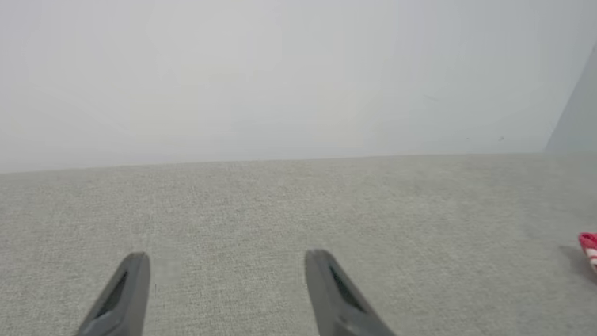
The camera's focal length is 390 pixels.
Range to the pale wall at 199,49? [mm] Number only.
516
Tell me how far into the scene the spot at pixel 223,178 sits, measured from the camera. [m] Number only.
0.380
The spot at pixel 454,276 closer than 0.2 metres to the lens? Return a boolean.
false
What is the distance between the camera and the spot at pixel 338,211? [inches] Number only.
13.2
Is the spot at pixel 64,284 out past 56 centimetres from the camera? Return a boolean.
false
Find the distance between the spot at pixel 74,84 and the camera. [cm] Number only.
47.9
